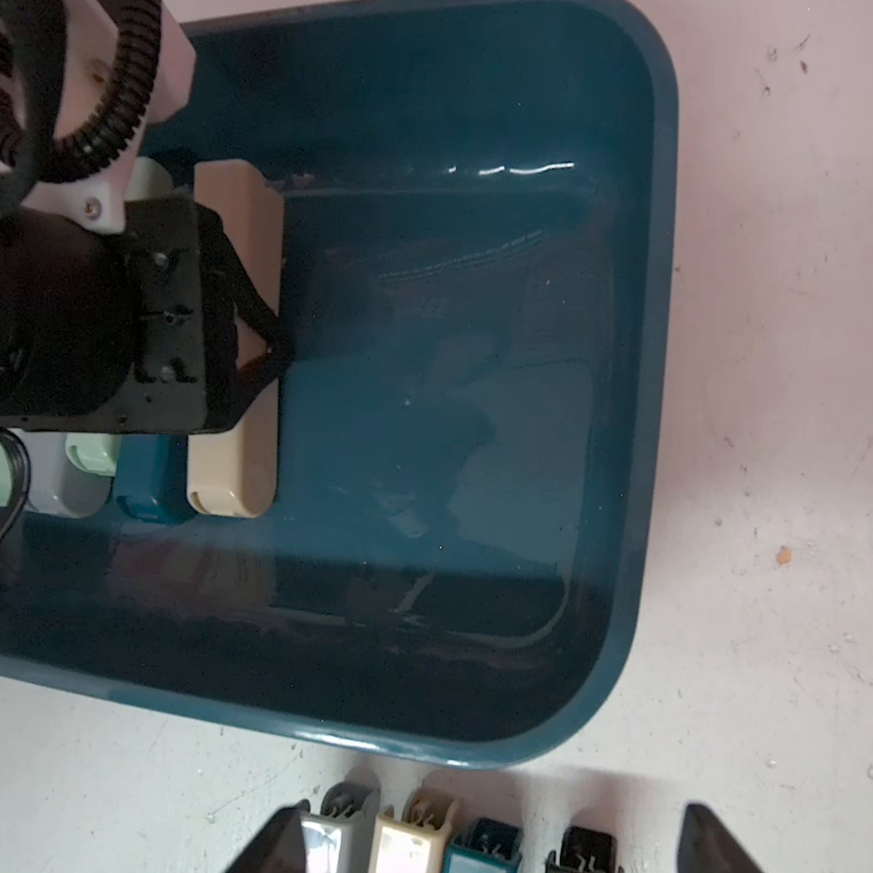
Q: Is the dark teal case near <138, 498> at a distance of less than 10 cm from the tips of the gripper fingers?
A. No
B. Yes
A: A.
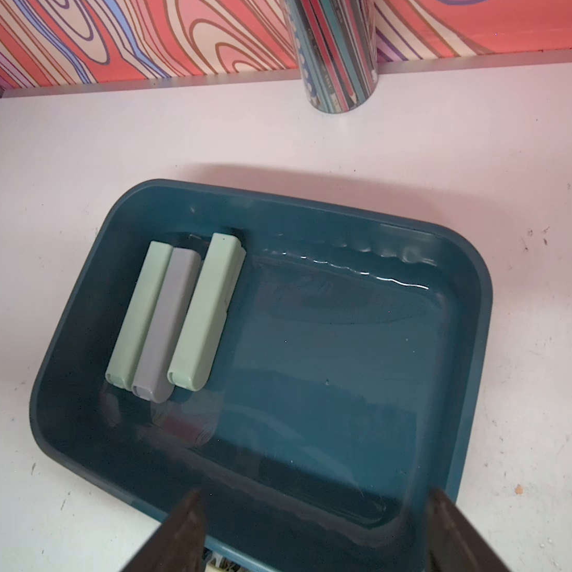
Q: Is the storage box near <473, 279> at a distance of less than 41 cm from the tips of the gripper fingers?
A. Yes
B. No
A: A.
